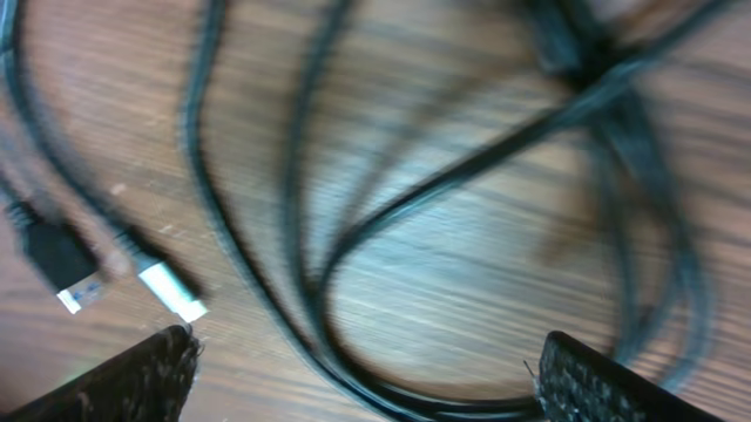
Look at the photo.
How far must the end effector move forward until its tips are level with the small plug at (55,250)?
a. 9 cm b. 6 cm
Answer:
b
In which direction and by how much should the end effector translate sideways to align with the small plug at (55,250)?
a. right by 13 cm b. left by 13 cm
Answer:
b
